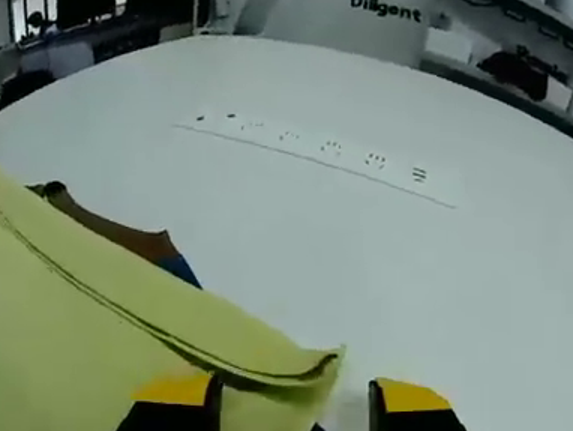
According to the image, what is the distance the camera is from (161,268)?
0.159 m

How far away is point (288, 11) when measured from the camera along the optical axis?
208.7 cm

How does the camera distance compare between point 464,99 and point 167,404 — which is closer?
point 167,404

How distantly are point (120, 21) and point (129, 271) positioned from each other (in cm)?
234.1

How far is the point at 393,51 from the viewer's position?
203.6cm

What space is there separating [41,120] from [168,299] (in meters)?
0.390

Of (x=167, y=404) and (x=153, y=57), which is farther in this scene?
(x=153, y=57)

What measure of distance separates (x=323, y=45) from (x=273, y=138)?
7.555 ft

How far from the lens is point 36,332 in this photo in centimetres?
11.5

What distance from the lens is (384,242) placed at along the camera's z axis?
0.196 meters

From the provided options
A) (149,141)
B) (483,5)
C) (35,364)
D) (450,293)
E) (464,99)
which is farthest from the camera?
(483,5)

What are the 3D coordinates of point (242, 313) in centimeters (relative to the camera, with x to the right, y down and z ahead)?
(-2.1, 4.5, 14.1)

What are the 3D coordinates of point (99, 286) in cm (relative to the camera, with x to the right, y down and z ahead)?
(-9.8, 3.6, 14.3)

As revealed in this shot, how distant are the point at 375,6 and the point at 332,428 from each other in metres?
2.504

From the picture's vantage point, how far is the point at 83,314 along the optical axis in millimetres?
129

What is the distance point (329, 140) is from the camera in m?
0.302

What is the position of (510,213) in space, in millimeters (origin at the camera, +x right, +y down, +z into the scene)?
(207, -5, 240)

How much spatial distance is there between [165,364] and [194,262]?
6.5cm

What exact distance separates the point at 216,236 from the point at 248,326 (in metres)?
0.069

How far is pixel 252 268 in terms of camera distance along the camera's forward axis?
0.561ft

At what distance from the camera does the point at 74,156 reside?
0.256 meters

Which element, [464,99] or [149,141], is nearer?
[149,141]

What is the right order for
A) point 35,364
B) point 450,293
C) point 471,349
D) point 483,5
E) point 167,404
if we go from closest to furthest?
1. point 167,404
2. point 35,364
3. point 471,349
4. point 450,293
5. point 483,5
